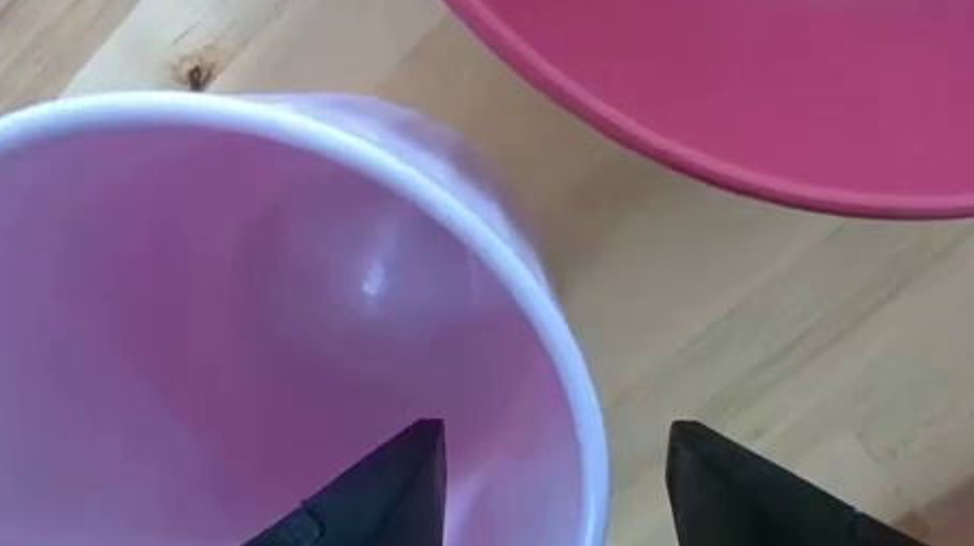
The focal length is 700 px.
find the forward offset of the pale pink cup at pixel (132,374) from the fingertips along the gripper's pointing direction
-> 2.1 centimetres
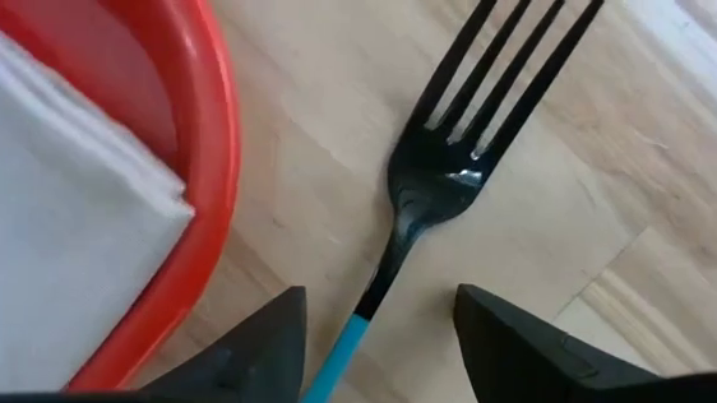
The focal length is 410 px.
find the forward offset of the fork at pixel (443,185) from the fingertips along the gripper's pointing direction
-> 0.8 centimetres
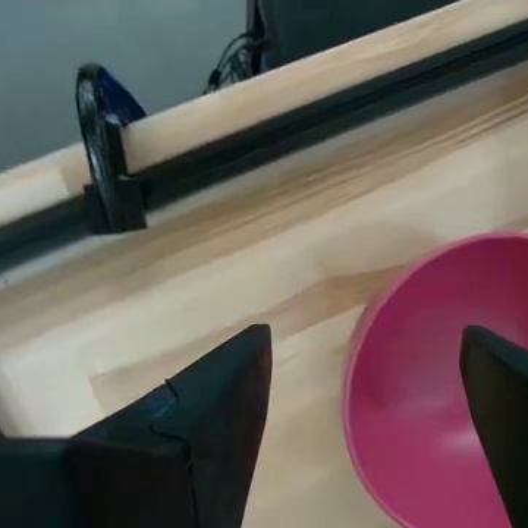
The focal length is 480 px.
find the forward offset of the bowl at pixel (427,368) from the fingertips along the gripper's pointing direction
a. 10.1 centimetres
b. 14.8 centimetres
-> b
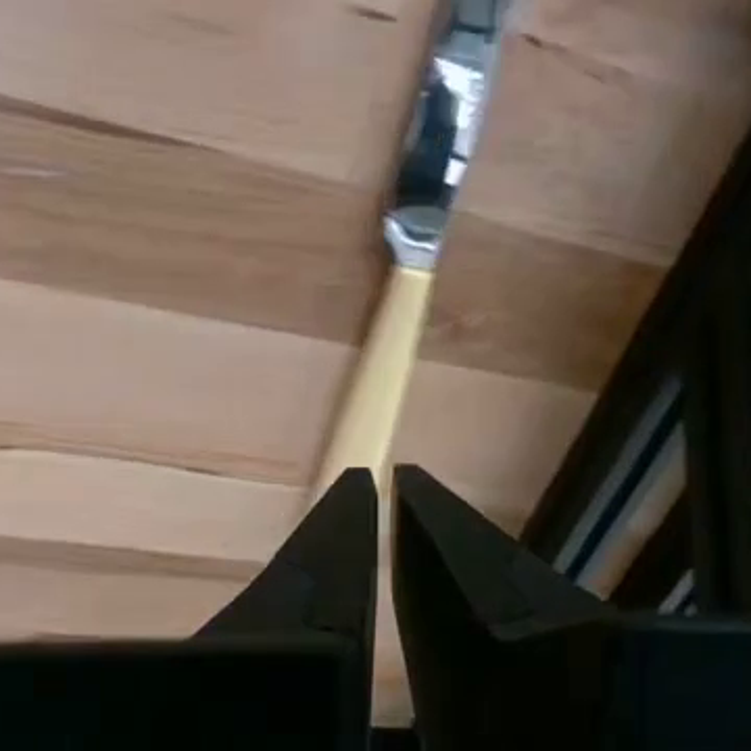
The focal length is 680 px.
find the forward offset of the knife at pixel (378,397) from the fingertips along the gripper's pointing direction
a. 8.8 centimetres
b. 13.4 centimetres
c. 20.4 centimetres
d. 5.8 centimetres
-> a
